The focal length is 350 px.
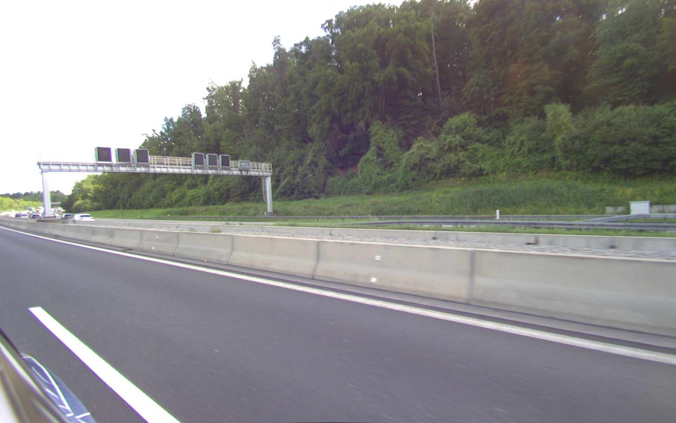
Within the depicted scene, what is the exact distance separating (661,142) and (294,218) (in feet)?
132

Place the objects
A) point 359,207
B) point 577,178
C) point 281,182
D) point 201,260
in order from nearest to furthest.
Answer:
1. point 201,260
2. point 577,178
3. point 359,207
4. point 281,182

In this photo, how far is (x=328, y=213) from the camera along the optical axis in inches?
1922

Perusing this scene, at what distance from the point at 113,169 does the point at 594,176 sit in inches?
2031

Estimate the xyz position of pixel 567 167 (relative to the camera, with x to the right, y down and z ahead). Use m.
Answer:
(25.32, -4.52, 37.85)

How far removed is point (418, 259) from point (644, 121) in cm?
3968

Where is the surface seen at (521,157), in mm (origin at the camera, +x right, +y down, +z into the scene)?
(22305, -6053, 41463)

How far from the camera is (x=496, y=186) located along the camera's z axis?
40984 mm

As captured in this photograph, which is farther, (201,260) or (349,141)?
(349,141)

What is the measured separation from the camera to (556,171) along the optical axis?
39375 millimetres

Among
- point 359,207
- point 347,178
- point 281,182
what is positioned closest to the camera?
point 359,207

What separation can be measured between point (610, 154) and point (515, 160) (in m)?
9.11

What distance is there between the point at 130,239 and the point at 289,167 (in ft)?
179

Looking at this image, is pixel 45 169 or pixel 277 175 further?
pixel 277 175

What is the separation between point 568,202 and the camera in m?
31.6

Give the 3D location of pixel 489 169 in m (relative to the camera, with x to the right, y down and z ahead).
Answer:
(19.36, -4.93, 43.31)

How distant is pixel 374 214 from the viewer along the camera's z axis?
143 ft

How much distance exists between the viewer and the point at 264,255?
364 inches

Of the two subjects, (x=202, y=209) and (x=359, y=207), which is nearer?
(x=359, y=207)

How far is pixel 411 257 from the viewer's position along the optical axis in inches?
250

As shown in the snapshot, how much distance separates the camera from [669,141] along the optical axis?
32878mm

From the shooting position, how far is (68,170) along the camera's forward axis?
1410 inches

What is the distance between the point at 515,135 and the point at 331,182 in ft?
95.3
